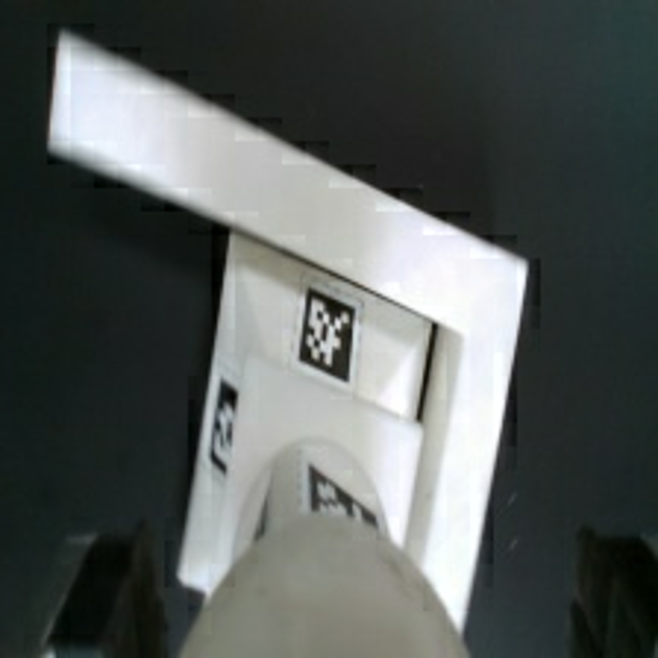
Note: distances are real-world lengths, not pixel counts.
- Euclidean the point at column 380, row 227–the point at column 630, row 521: 15 cm
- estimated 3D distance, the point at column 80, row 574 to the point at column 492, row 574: 18 cm
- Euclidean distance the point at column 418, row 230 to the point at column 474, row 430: 5 cm
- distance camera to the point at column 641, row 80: 20 cm
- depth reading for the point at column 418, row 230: 16 cm
